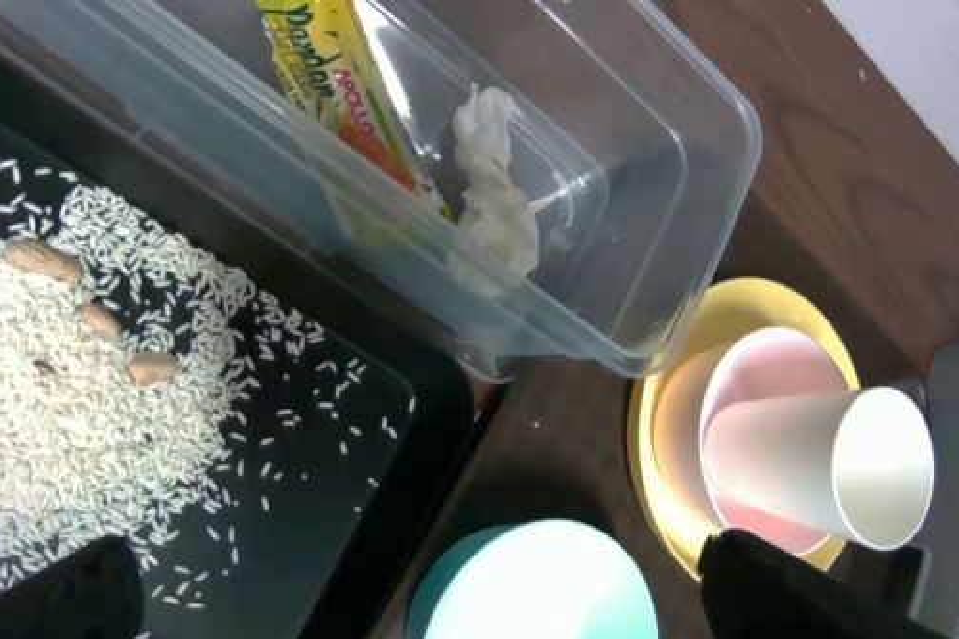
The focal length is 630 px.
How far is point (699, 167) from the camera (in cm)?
27.3
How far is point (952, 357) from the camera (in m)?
0.458
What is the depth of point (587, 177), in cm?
33.9
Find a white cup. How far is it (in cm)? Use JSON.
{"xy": [819, 457], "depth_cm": 28.9}
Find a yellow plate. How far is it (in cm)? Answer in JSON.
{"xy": [747, 304], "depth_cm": 36.9}
